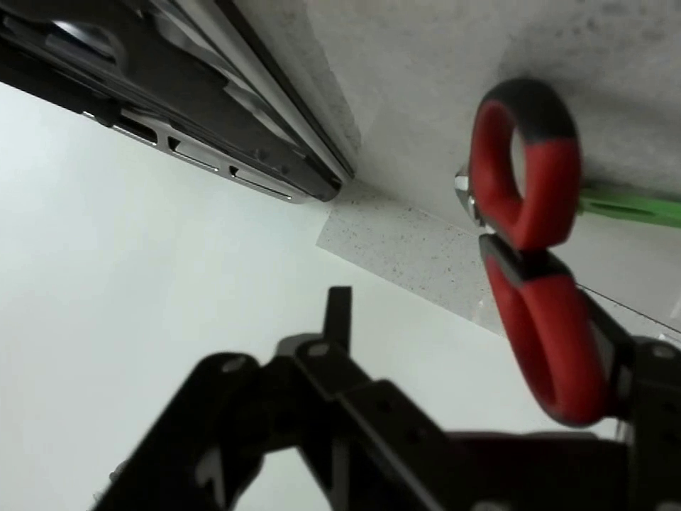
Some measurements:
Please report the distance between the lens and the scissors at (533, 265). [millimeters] 145
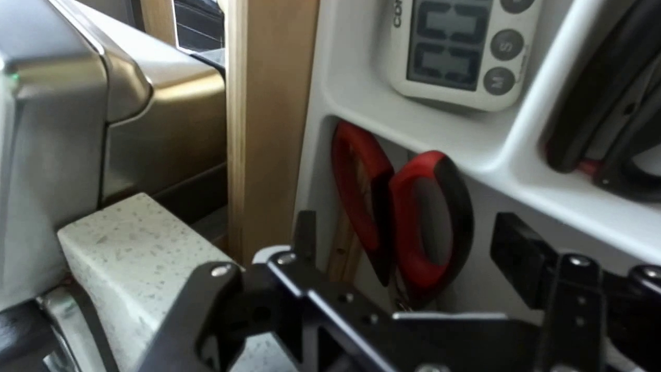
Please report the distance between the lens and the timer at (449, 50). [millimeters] 173
